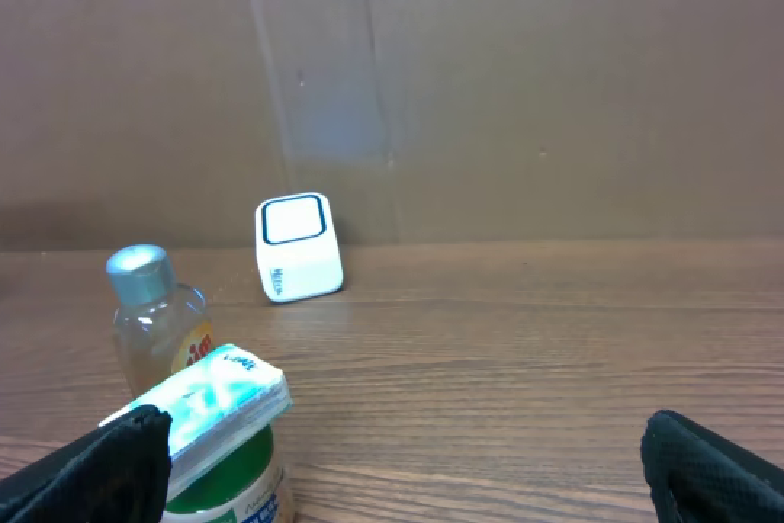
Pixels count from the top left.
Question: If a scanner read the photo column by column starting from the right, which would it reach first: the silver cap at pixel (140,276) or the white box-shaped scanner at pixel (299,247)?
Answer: the white box-shaped scanner

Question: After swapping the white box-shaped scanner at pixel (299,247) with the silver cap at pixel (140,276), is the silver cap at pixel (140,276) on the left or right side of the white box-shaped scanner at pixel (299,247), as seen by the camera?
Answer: right

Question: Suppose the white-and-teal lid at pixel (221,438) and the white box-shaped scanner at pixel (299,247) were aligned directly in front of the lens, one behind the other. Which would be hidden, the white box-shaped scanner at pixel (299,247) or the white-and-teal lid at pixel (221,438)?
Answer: the white box-shaped scanner

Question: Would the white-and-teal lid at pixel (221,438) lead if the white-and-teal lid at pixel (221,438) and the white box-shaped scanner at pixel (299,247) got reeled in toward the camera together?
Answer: yes

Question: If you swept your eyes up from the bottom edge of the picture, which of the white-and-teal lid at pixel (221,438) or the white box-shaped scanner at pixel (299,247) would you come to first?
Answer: the white-and-teal lid

